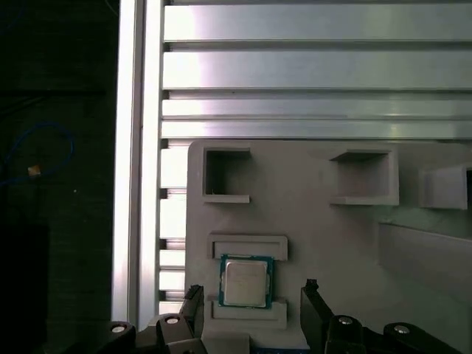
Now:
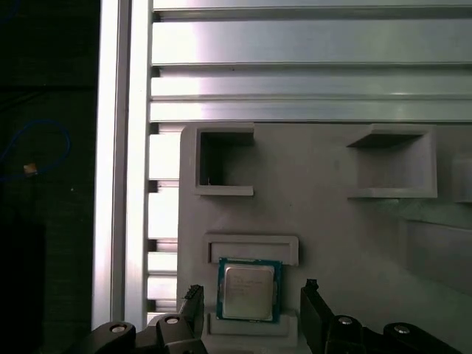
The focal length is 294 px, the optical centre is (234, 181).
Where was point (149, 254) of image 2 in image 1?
[160, 251]
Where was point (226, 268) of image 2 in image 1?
[227, 263]
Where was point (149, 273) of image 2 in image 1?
[160, 268]
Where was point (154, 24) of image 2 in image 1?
[165, 54]
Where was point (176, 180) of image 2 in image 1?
[184, 188]
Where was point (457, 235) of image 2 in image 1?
[413, 235]
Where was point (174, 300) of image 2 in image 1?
[182, 291]
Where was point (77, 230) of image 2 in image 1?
[80, 231]
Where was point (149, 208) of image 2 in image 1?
[160, 212]
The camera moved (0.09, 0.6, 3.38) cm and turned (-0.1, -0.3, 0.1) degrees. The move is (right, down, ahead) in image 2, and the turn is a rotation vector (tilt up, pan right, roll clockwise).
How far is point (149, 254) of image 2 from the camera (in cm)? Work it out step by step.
In image 1: (160, 251)
Lens distortion: small
With the camera's turn undone = (160, 251) rotated by (0.1, 0.3, -0.1) degrees = (162, 250)
Disparity in x = 162 - 149 = 13 px
Pixels from centre = 162 - 234 = -72 px
Depth = (focal length * move right - pixels from centre * move ahead) / disparity = (294 * 0.09 - (-72) * 3.38) / 13 = (26.46 - (-243.36)) / 13 = 269.82 / 13 = 20.8 cm
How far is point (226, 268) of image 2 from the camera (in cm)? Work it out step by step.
In image 1: (227, 263)
Lens distortion: small
With the camera's turn undone = (227, 263) rotated by (0.1, 0.3, -0.1) degrees = (229, 262)
Disparity in y = 262 - 268 = -6 px, too small to triangulate
Depth ≈ 17.4 cm
